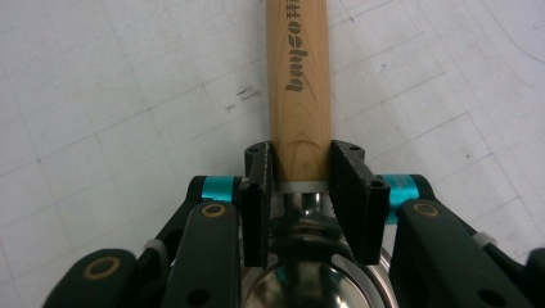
Question: If I'm looking through this camera, how far away is the point at (471, 193)? A rough figure will do.
Answer: Depth: 11cm.

Question: Along the viewing direction, how far away is the point at (55, 243)? A rough figure will do.
Answer: Roughly 11cm.

Question: how far away is the point at (369, 53) from the point at (55, 243)
A rough figure will do.
Answer: approx 15cm

Question: The point at (276, 222) or the point at (369, 53): which one is nearer the camera?
Answer: The point at (276, 222).

Question: Is the separation between the point at (250, 86) and the camera under 20cm?
Answer: Yes

